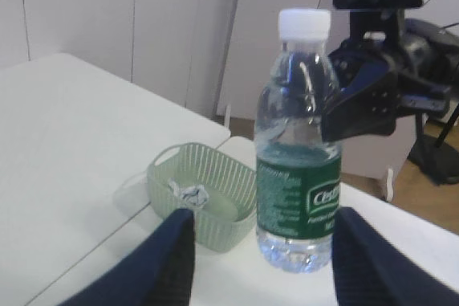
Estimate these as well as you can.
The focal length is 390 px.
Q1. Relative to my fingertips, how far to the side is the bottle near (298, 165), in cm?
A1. right by 2.6 cm

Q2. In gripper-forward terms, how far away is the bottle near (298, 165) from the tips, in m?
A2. 0.150 m

